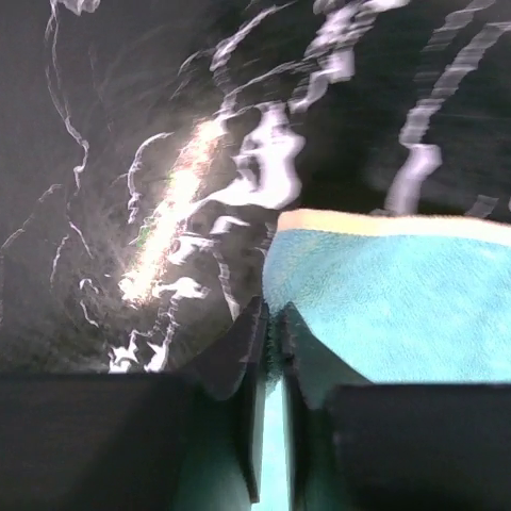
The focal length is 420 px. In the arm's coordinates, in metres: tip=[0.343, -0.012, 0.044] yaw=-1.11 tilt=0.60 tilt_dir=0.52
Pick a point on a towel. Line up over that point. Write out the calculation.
Towel: pixel (418, 298)
Going straight down, the gripper lands at: (274, 307)
Gap right in the image ≈ 0.059 m
Gap up in the image ≈ -0.001 m
Image right, in the arm's axes = (cos(yaw), sin(yaw)) = (cos(-1.11), sin(-1.11)) = (0.445, -0.896)
Image up, in the arm's axes = (-sin(yaw), cos(yaw)) = (0.896, 0.445)
Move = gap right × image right + gap up × image up = 0.059 × (0.445, -0.896) + (-0.001) × (0.896, 0.445) = (0.025, -0.053) m
Target = tip + move = (0.343, -0.012) + (0.025, -0.053) = (0.368, -0.065) m
Distance to move = √(0.025² + (-0.053)²) = 0.059 m
Lined up already (within 0.02 m)? 0.059 ≥ 0.02, so no
